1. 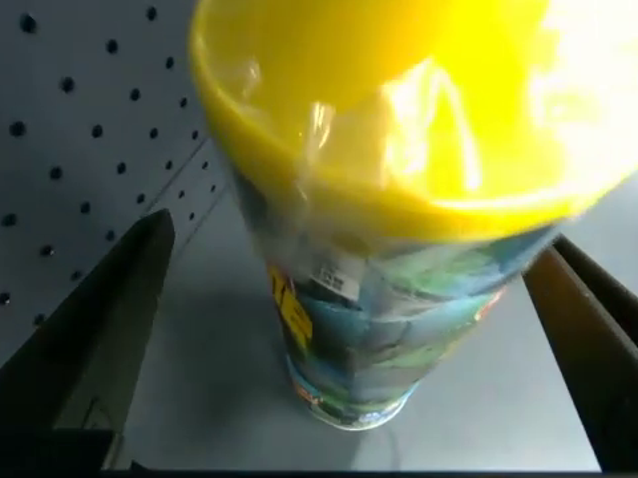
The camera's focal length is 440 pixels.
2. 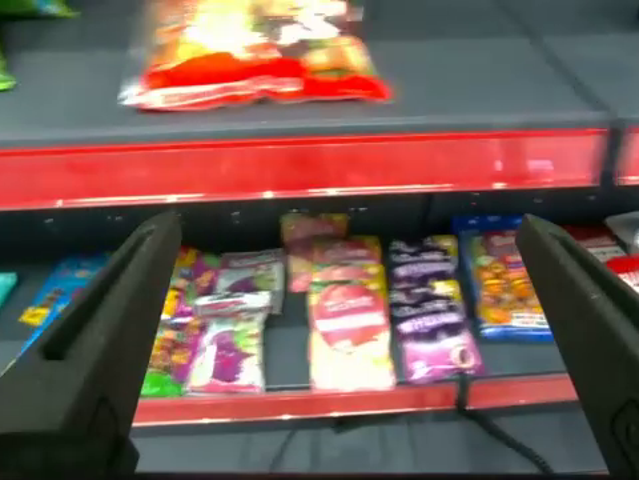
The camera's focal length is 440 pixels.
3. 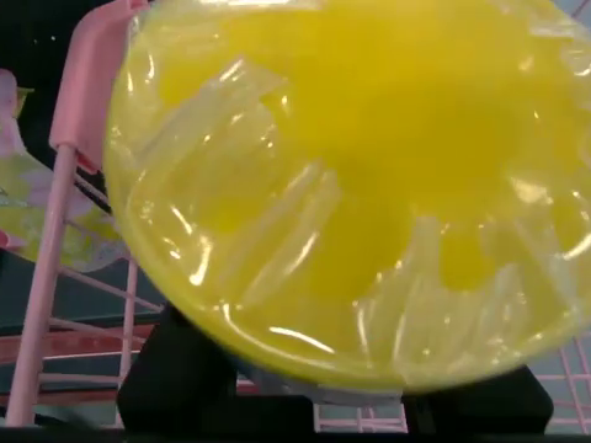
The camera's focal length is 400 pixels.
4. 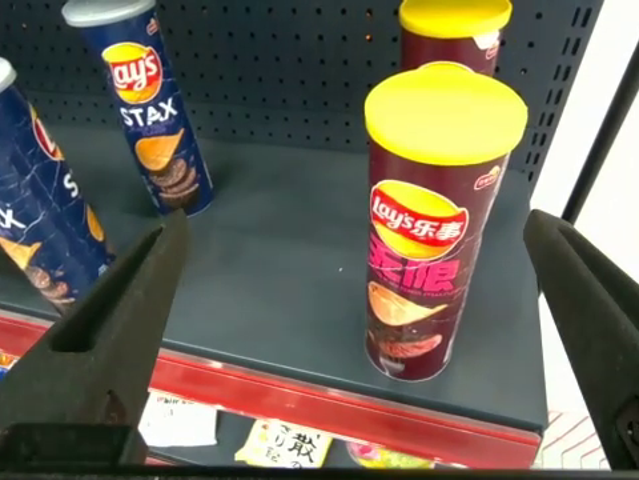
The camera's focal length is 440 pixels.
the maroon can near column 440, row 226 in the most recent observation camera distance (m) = 0.193
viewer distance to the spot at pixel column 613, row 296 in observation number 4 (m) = 0.092
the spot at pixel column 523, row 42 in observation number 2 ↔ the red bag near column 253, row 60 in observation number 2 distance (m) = 0.243
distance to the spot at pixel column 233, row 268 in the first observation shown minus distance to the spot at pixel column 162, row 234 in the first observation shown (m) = 0.155
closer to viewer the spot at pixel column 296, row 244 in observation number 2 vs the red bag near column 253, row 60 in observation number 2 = red bag near column 253, row 60 in observation number 2
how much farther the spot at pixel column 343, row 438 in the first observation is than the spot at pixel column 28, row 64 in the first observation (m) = 0.066
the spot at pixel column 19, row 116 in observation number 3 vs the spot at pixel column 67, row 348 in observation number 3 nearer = spot at pixel column 19, row 116 in observation number 3
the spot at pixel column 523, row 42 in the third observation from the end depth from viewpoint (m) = 0.384
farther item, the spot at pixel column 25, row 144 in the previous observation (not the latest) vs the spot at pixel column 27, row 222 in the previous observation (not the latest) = spot at pixel column 27, row 222 in the previous observation (not the latest)
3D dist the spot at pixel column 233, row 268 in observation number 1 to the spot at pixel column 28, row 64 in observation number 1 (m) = 0.151
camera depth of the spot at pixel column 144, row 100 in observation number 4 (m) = 0.362
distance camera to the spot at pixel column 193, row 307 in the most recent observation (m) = 0.381
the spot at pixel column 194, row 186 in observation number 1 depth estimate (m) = 0.274
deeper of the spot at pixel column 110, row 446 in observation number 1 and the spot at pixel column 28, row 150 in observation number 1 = spot at pixel column 28, row 150 in observation number 1
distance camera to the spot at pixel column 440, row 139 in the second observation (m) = 0.292
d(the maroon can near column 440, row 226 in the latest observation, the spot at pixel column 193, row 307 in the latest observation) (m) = 0.257
